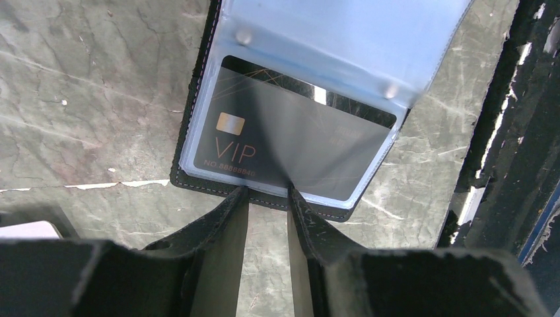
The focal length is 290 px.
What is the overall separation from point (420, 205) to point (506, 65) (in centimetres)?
8.8

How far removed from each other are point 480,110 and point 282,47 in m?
0.115

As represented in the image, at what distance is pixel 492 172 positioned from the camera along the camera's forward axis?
0.172 meters

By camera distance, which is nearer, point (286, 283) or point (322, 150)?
point (322, 150)

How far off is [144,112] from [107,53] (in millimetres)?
28

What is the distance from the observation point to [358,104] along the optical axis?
130mm

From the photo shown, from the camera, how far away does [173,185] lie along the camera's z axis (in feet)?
0.469

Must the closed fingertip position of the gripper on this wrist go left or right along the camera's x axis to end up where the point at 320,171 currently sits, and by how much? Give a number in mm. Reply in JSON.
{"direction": "right", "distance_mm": 27}

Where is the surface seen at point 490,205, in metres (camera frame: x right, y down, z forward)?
(0.138, 0.030, 0.185)

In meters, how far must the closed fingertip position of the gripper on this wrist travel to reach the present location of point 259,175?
0.013

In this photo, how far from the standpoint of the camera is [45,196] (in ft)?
0.470

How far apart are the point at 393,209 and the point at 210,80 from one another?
0.431ft

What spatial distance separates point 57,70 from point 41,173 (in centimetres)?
5.4

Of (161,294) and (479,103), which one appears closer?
(161,294)

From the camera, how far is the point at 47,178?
0.456 ft

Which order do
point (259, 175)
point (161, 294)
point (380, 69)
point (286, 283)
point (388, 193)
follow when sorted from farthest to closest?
1. point (286, 283)
2. point (388, 193)
3. point (259, 175)
4. point (380, 69)
5. point (161, 294)

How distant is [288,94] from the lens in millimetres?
123

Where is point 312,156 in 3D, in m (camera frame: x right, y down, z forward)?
(0.016, -0.002, 0.140)

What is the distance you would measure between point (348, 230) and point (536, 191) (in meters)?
0.126

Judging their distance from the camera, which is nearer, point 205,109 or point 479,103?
point 205,109

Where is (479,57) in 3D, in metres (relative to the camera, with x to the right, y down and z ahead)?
(0.098, -0.050, 0.138)

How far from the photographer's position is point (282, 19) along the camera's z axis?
0.110 meters

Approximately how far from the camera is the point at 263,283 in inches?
7.60

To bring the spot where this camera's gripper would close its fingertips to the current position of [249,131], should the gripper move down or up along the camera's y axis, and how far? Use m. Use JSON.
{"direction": "up", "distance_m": 0.031}

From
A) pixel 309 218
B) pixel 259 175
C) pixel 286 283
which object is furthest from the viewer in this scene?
pixel 286 283

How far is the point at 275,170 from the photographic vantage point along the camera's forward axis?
0.466 feet

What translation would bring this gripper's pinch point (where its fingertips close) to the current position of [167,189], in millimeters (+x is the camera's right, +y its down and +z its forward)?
(-53, -2, 1)
